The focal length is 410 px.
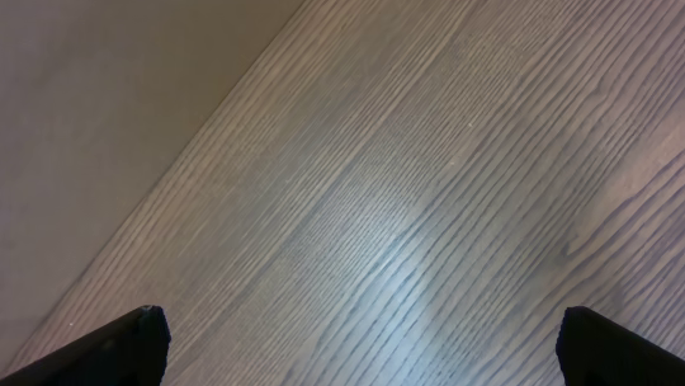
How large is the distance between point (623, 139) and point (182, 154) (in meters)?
0.451

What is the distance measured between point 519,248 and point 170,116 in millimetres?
369

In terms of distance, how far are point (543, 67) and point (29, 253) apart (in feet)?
1.740

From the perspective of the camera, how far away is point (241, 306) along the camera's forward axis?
1.390ft

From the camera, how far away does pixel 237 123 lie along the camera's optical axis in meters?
0.465

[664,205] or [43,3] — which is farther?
[664,205]

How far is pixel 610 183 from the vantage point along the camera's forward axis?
1.148 ft

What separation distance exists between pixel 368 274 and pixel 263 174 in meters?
0.155

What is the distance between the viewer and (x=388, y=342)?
37.8cm

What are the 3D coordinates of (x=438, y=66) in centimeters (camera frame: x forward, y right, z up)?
(41.2, 9.8, 12.9)

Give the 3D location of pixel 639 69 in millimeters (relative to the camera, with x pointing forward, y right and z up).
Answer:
(359, 271, 113)

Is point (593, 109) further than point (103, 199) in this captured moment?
No

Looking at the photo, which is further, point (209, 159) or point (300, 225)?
point (209, 159)

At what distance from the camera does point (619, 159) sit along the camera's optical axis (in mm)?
351

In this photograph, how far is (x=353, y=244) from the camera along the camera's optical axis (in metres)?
0.404

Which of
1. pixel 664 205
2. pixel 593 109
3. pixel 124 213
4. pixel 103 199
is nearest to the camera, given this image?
pixel 664 205

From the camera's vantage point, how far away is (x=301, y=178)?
0.432 m

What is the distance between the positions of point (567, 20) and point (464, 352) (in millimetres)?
327

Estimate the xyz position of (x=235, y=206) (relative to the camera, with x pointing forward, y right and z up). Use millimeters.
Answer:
(447, -114, -14)

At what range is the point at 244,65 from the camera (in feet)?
1.531

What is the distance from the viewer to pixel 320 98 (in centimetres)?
44.2

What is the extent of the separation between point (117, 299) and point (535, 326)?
16.95 inches

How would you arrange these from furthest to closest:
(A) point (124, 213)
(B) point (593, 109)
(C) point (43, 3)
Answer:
(A) point (124, 213), (B) point (593, 109), (C) point (43, 3)
